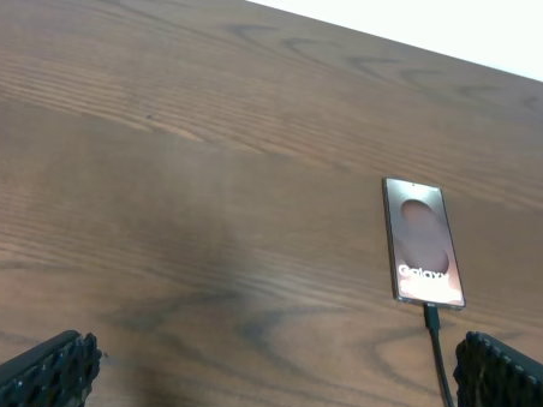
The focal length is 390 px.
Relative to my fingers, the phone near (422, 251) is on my right.
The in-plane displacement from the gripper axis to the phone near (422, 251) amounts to 6.3 inches to the right and 6.0 inches down.
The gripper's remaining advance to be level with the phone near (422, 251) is 11.9 inches.
